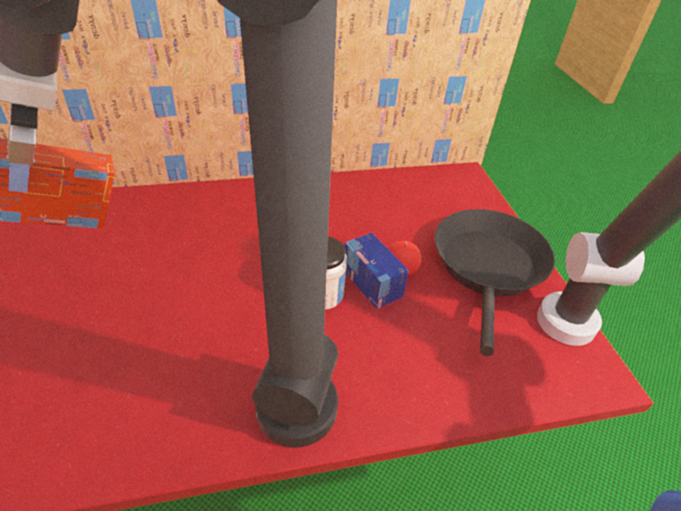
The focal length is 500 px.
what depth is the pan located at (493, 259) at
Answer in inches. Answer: Close to 40.7 inches.
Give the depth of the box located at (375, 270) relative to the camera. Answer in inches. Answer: It's 35.1 inches away.
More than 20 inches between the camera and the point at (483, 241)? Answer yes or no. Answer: yes
